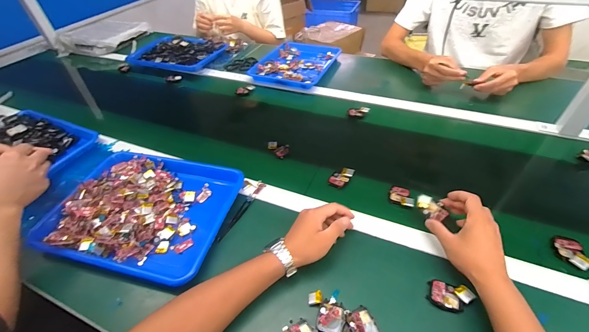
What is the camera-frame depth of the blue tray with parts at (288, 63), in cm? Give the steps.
Edges: (246, 73), (341, 51)
Real size across the view ~ 35.5 cm
Apparent size = sqrt((341 - 246)**2 + (73 - 51)**2) = 98 px
Focal length ~ 280 px
Distance from the camera = focal length * real size / apparent size = 280 * 35.5 / 98 = 101.4 cm
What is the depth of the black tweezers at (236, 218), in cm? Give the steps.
Edges: (252, 197), (215, 241)
Real size across the view ~ 11.1 cm
Apparent size = sqrt((252 - 215)**2 + (241 - 197)**2) = 57 px
Distance from the camera = focal length * real size / apparent size = 280 * 11.1 / 57 = 54.5 cm
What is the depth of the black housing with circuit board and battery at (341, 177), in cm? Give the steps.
Edges: (332, 186), (350, 168)
Real size across the view ~ 5.5 cm
Apparent size = sqrt((350 - 332)**2 + (186 - 168)**2) = 25 px
Distance from the camera = focal length * real size / apparent size = 280 * 5.5 / 25 = 61.6 cm
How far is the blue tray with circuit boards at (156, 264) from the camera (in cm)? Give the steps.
Edges: (31, 228), (197, 272)
Real size across the view ~ 34.1 cm
Apparent size = sqrt((197 - 31)**2 + (272 - 228)**2) = 172 px
Distance from the camera = focal length * real size / apparent size = 280 * 34.1 / 172 = 55.5 cm
